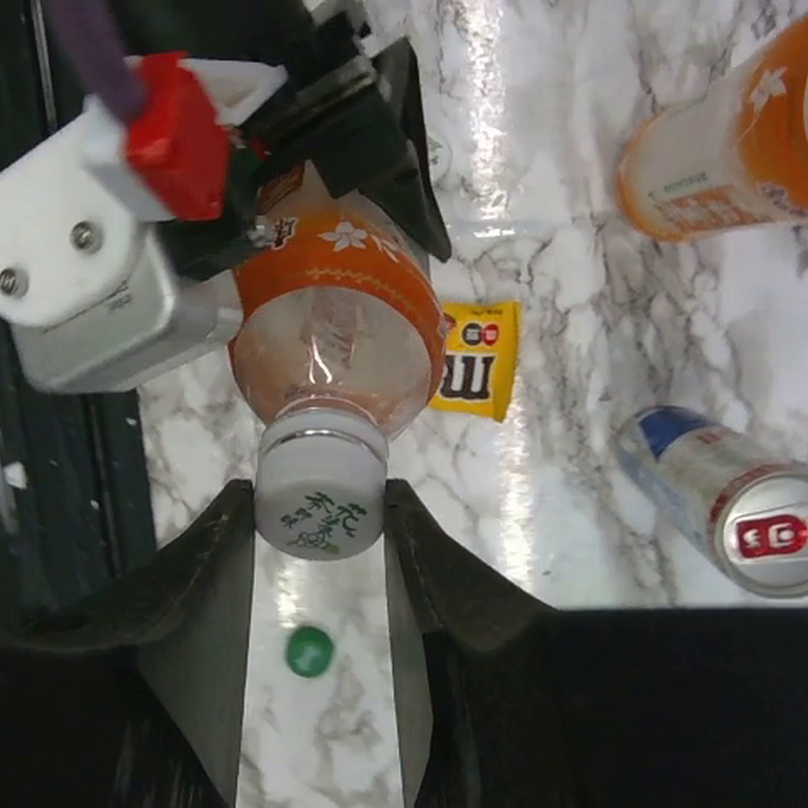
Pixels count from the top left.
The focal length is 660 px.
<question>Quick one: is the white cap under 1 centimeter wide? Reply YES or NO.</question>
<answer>NO</answer>
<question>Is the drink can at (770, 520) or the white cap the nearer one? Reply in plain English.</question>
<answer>The white cap is closer to the camera.</answer>
